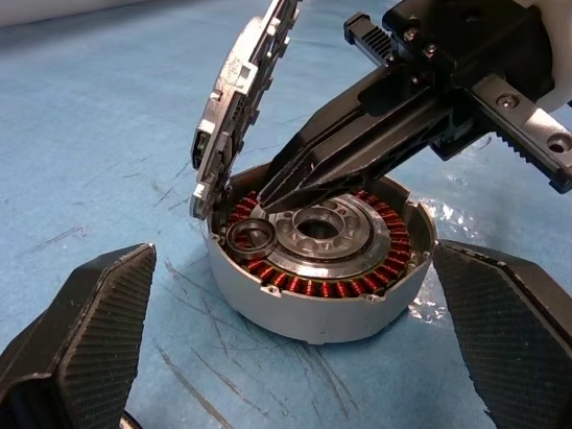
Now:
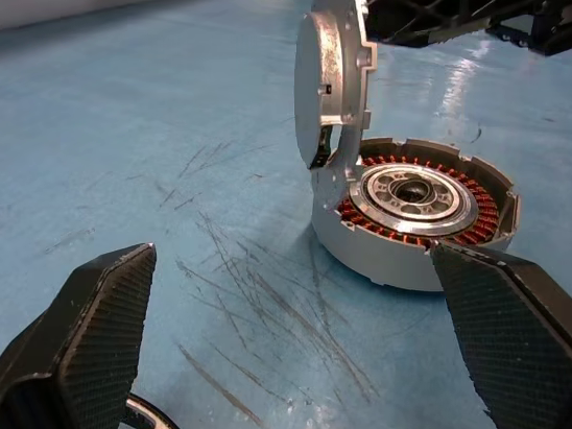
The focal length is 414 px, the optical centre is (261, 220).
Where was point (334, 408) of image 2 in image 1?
[311, 421]
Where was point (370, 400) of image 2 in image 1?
[348, 414]
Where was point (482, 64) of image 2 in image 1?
hidden
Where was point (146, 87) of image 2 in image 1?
[153, 84]
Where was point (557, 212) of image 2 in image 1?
[564, 226]
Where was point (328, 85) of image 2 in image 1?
moved
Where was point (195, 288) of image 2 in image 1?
[182, 290]
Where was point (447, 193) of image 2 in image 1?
moved
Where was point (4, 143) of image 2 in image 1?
[8, 137]
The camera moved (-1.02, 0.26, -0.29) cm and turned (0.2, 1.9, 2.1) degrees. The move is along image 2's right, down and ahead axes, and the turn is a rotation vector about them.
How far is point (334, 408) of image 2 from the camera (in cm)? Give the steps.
Same point in image 1: (311, 421)
Lens distortion: small
Without the rotation = (311, 421) rotated by (-0.2, -1.9, -2.1) degrees = (305, 420)
Disparity in x = 305 − 334 = -29 px
Pixels from centre = 305 − 261 = 44 px
Depth = (focal length × move right − pixels from centre × move ahead) / disparity = (414 × (-1.02) − 44 × (-0.29)) / (-29) = (-422.28 − (-12.76)) / (-29) = -409.52 / (-29) = 14.1 cm
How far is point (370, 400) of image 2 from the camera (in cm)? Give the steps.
Same point in image 1: (348, 414)
Lens distortion: small
Without the rotation = (348, 414) rotated by (-0.2, -1.9, -2.1) degrees = (341, 411)
Disparity in x = 341 − 370 = -29 px
Pixels from centre = 341 − 261 = 80 px
Depth = (focal length × move right − pixels from centre × move ahead) / disparity = (414 × (-1.02) − 80 × (-0.29)) / (-29) = (-422.28 − (-23.2)) / (-29) = -399.08 / (-29) = 13.8 cm
